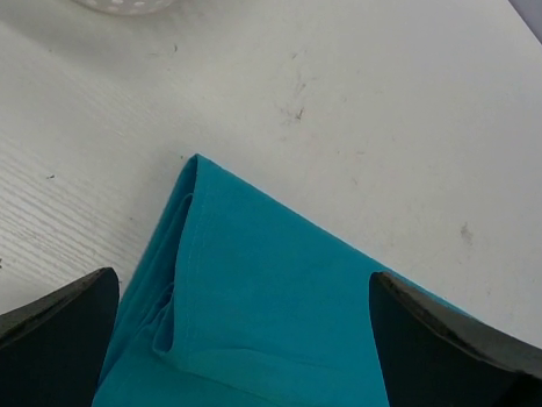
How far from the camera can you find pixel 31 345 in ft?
0.300

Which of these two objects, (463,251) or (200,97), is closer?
(200,97)

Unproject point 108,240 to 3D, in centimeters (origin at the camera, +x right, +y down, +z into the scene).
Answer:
(-9.0, 2.0, 25.0)

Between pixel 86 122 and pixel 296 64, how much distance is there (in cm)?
15.6

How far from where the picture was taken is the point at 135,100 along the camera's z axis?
27.0cm

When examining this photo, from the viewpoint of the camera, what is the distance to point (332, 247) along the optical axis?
0.325m

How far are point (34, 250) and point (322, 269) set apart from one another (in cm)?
18.1

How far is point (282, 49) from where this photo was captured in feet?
1.080

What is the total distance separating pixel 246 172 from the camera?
0.301 meters

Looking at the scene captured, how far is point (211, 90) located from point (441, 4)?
25.9 cm

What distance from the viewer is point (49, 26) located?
0.821ft

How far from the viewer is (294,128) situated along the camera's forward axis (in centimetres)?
32.5

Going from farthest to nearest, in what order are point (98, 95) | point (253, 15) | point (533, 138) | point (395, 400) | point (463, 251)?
point (533, 138) > point (463, 251) > point (253, 15) > point (98, 95) > point (395, 400)

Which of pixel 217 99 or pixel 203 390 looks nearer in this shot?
pixel 203 390

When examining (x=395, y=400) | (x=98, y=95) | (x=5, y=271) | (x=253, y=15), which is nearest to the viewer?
(x=395, y=400)

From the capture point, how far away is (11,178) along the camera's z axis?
0.230 metres

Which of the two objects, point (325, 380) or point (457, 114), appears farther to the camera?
point (457, 114)

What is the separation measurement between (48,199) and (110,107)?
0.208 ft

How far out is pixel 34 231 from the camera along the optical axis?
0.760 feet

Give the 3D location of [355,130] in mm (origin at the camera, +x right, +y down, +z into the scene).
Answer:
(65, -55, 354)

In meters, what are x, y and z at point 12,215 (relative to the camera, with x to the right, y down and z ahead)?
(-0.132, 0.006, 0.228)

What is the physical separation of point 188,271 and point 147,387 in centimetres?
6.8

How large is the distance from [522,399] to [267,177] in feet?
0.829
